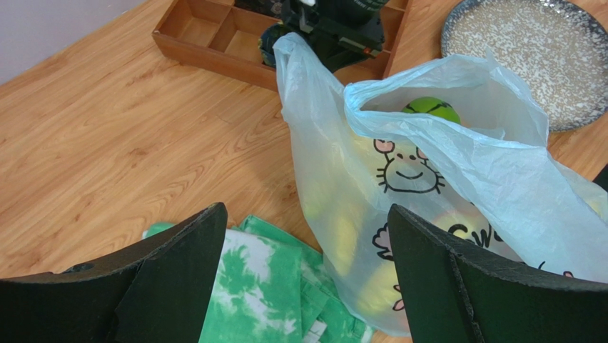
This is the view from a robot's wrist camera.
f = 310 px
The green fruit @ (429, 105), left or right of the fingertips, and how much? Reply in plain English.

146 millimetres to the right to line up with the green fruit @ (429, 105).

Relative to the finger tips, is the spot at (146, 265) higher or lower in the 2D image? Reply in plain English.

The spot at (146, 265) is lower in the 2D image.

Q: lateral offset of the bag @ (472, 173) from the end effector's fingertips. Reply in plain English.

Estimate: 120 millimetres to the right.

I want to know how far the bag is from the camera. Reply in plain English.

I'd estimate 224 millimetres.

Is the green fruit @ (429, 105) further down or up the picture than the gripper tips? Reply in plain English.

The green fruit @ (429, 105) is further up in the picture.

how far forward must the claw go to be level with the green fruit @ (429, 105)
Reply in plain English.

Approx. 222 millimetres.

